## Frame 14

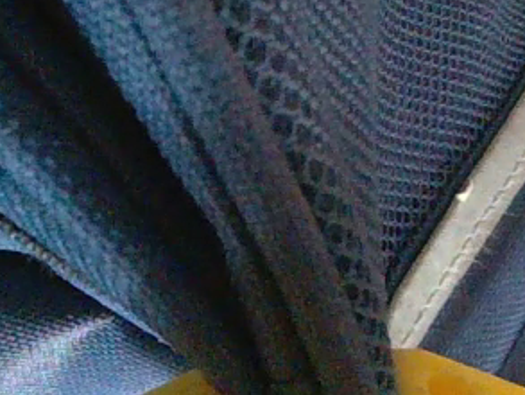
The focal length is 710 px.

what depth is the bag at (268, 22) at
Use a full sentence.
The bag at (268, 22) has a depth from the camera of 2.6 inches.
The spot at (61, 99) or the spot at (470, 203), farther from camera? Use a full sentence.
Of the spot at (61, 99) and the spot at (470, 203), the more distant from the viewpoint is the spot at (470, 203).
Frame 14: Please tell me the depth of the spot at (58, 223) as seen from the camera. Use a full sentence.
Relative to the camera, the spot at (58, 223) sits at a depth of 2.8 inches.
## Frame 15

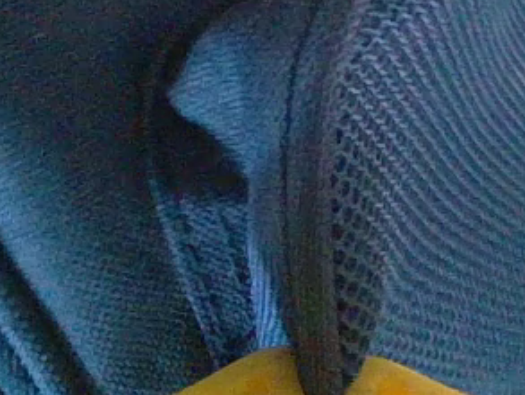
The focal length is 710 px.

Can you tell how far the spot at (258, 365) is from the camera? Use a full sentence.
The distance between the lens and the spot at (258, 365) is 3.5 inches.
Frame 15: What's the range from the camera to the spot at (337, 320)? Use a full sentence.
In camera coordinates, the spot at (337, 320) has a depth of 3.3 inches.
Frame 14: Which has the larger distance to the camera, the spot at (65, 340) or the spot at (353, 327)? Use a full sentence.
When the spot at (65, 340) and the spot at (353, 327) are compared by camera distance, the farther is the spot at (65, 340).
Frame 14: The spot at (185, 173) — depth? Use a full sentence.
Judging by eye, the spot at (185, 173) is 2.6 inches from the camera.
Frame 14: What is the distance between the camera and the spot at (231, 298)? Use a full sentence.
Looking through the camera, the spot at (231, 298) is about 2.9 inches away.
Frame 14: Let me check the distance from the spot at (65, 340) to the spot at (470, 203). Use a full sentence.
As the crow flies, the spot at (65, 340) to the spot at (470, 203) is 2.7 inches.
